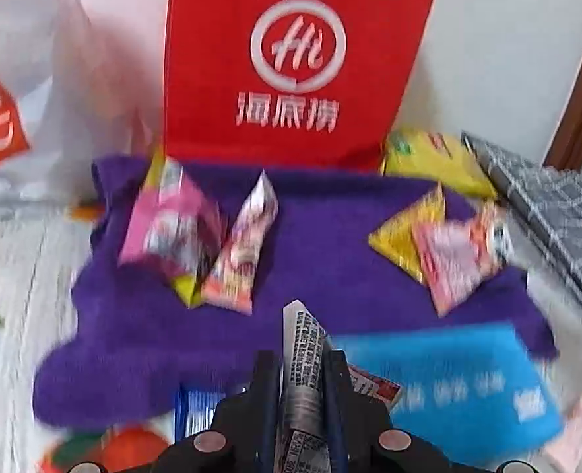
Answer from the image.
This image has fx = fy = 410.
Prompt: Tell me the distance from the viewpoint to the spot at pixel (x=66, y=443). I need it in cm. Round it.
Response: 18 centimeters

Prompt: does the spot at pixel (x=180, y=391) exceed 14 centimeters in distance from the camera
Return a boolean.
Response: true

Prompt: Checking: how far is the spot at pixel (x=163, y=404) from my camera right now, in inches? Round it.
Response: 8 inches

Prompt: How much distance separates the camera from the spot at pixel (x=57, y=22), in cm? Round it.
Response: 23 centimeters

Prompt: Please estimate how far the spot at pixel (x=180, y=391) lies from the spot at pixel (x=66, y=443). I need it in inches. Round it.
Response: 3 inches

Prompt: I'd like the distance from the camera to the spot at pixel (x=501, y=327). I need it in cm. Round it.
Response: 23 centimeters

